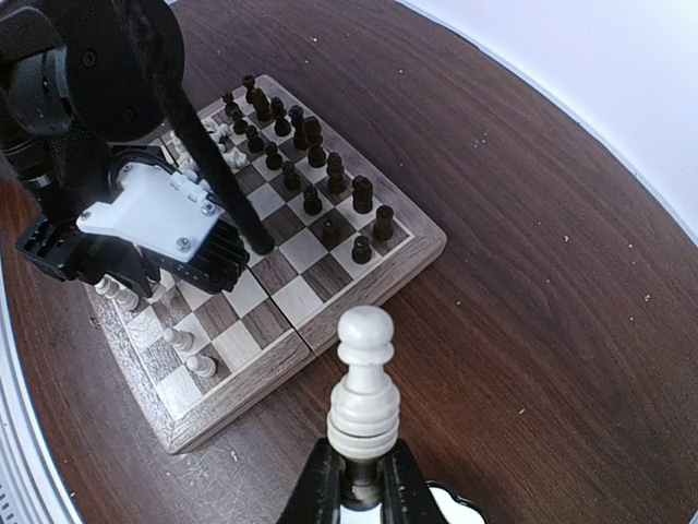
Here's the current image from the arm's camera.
Of the point at (x=135, y=98) and the point at (x=455, y=437), which lies nearer to the camera? the point at (x=135, y=98)
What's the depth of the point at (x=524, y=300) in this frame? 0.30m
what is distance of the point at (x=152, y=28) to the camera 0.10m
Which one is more in the foreground, the point at (x=587, y=493) or the point at (x=468, y=107)? the point at (x=587, y=493)
In this picture, how far from the camera is the point at (x=110, y=420)? 0.26m
Could you tell me how far apart the point at (x=468, y=107) and the point at (x=110, y=420) really are? 0.50m
Estimate how far the point at (x=524, y=300) lies from the point at (x=455, y=437) in the physical scene. 0.13m
Distance from the point at (x=587, y=493) to the point at (x=135, y=98)? 0.40m
